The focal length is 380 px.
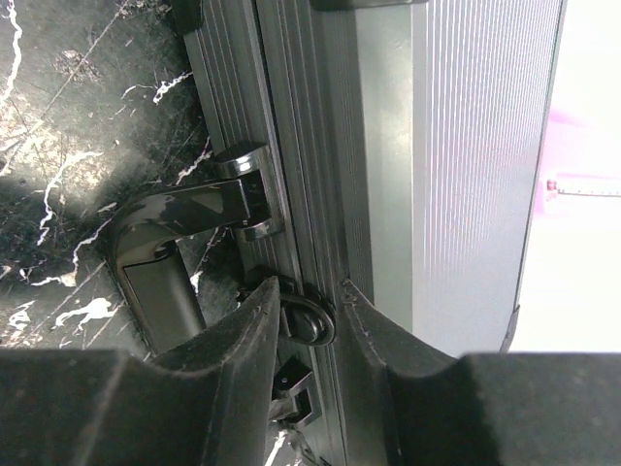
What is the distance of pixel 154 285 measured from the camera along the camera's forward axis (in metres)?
0.153

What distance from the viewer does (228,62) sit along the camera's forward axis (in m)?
0.136

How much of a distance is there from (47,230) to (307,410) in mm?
153

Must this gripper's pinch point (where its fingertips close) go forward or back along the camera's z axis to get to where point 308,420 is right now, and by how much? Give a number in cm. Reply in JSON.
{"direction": "forward", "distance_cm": 6.3}

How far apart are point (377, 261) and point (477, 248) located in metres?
0.104

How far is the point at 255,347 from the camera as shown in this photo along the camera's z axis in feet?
0.274

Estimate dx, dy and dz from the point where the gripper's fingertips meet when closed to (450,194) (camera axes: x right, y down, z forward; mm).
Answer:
(60, -37, 9)

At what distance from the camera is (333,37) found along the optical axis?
102mm

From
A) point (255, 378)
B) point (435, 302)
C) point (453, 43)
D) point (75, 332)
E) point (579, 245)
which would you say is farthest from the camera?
point (579, 245)

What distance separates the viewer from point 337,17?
10.0 cm

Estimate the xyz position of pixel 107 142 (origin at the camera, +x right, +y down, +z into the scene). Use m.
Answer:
(-0.079, -0.037, 0.146)

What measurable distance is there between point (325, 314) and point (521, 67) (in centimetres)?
15.6

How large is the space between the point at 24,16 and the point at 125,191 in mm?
64

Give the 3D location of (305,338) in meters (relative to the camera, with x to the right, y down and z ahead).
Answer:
(-0.003, 0.045, 0.168)

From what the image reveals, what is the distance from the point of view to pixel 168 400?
0.042 metres

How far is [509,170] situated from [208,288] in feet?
0.594

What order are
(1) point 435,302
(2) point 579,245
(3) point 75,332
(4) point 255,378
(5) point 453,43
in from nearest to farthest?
1. (4) point 255,378
2. (5) point 453,43
3. (3) point 75,332
4. (1) point 435,302
5. (2) point 579,245

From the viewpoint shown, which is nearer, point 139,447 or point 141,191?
point 139,447

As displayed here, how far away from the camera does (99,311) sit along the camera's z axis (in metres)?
0.159

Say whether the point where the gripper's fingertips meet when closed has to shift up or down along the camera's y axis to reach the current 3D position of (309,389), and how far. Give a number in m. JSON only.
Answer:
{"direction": "down", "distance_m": 0.062}

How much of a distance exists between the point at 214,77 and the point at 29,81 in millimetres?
61

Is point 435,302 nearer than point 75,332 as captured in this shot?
No

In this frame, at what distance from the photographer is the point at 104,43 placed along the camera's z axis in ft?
0.450

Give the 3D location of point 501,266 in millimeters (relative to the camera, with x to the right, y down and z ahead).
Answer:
(132, 21, 262)

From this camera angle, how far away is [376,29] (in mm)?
100

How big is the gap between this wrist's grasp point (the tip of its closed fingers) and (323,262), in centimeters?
1.2
